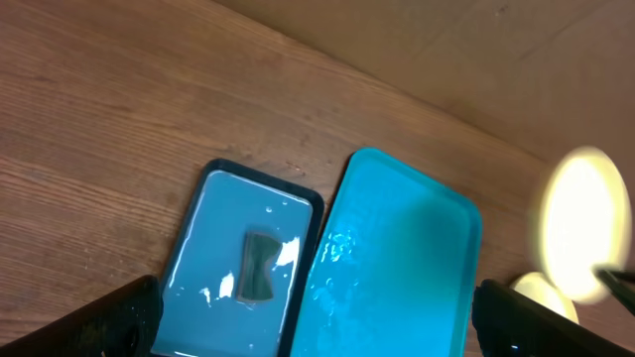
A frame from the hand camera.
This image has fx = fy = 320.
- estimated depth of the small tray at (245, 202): 49 centimeters
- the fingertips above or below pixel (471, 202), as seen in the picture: below
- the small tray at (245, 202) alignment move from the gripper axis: left 11 centimeters; down 18 centimeters
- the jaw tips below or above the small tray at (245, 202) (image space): below
